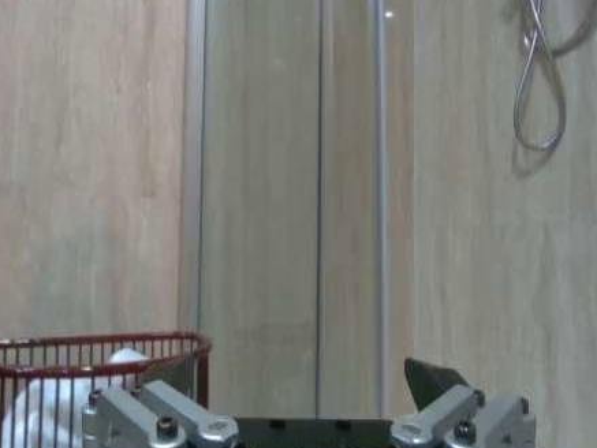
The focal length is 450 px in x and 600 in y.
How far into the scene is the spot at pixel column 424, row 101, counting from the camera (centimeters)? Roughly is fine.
148 cm

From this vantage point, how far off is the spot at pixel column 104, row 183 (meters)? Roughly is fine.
0.82 m

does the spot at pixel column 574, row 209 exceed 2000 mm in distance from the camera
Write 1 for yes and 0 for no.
0

